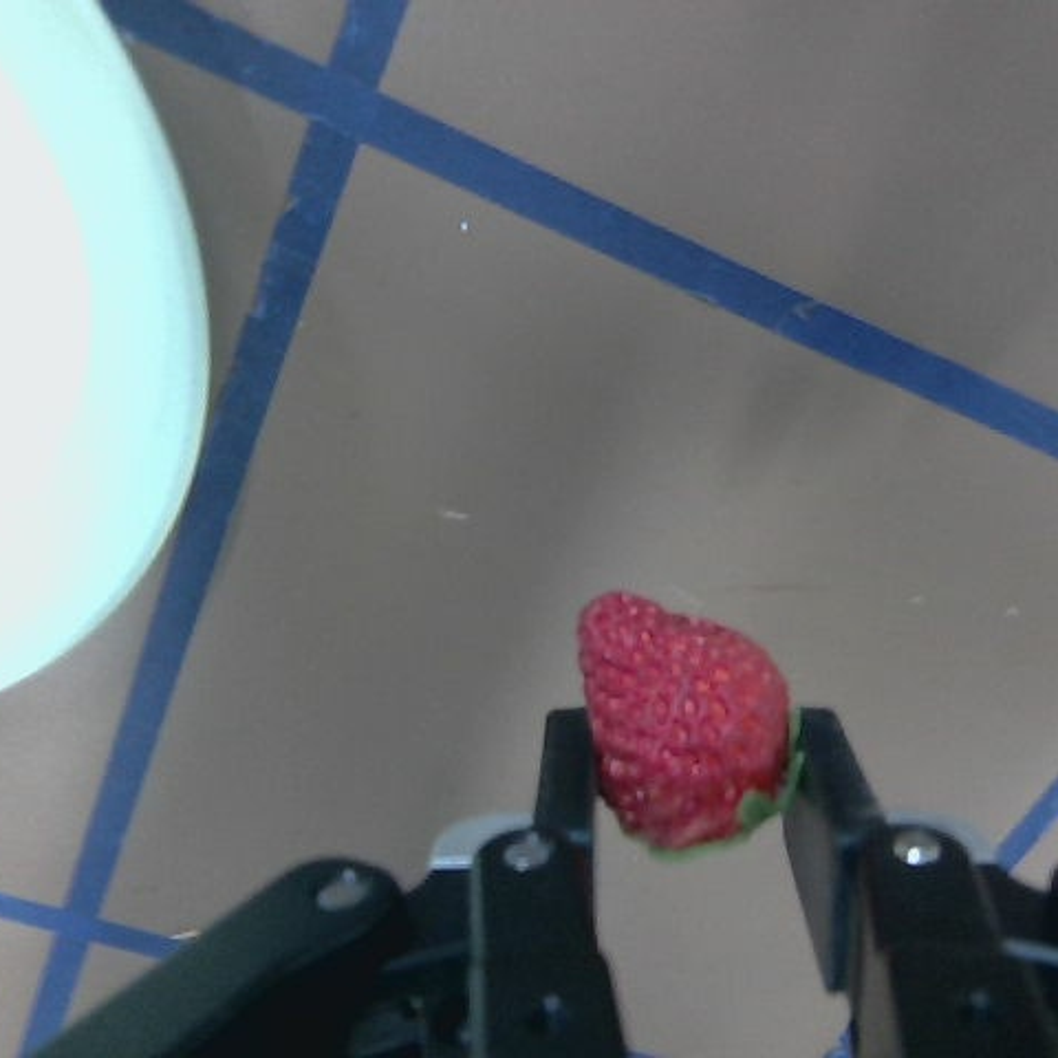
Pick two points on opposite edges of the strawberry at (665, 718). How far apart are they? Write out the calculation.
Actual size ≈ 2.9 cm
Edge pixels: (591, 729), (788, 701)
Size in pixels = sqrt((788 - 591)^2 + (729 - 701)^2) = 199 px
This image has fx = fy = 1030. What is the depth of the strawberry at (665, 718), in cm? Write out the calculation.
Distance from the camera = focal length * actual size / size in pixels = 1030 * 2.9 / 199 = 15.0 cm
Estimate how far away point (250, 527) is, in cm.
23.4
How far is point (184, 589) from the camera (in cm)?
24.0
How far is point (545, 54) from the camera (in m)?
0.192
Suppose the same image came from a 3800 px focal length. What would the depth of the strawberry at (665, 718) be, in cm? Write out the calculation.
Distance from the camera = focal length * actual size / size in pixels = 3800 * 2.9 / 199 = 55.4 cm
